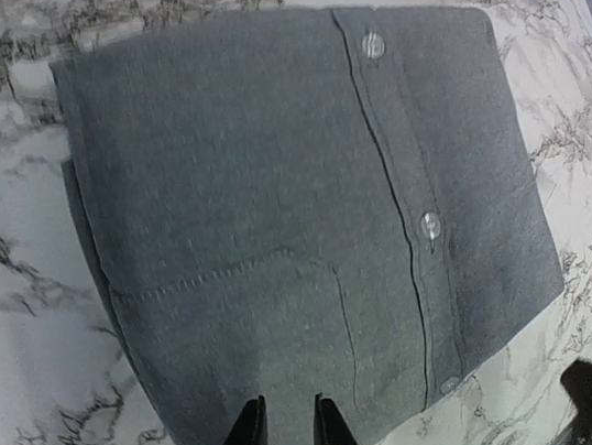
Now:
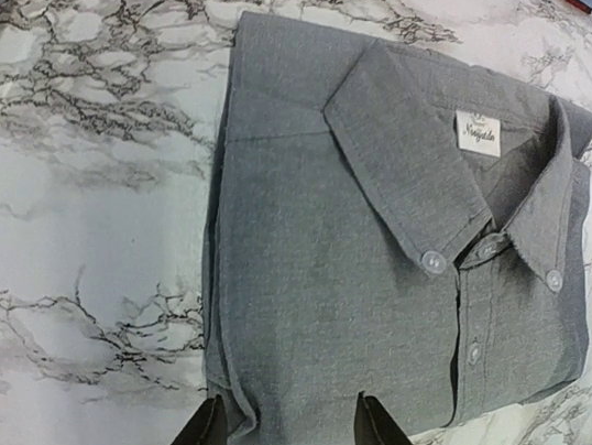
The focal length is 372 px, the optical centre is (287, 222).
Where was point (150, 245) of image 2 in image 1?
out of view
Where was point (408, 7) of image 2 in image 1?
hidden
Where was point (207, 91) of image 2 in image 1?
[18, 200]
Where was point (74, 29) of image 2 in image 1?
out of view
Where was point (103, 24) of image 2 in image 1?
out of view
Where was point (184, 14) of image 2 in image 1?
out of view
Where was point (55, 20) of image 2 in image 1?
out of view
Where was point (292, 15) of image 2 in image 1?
hidden
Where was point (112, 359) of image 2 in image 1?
out of view
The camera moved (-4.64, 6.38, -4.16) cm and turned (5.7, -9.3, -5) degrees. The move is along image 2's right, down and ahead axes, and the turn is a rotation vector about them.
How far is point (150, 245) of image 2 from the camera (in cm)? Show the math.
Match in image 1: out of view, so can't triangulate
Depth ≈ 16.8 cm
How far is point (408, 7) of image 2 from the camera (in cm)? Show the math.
Match in image 1: hidden, so can't triangulate
Depth ≈ 22.7 cm
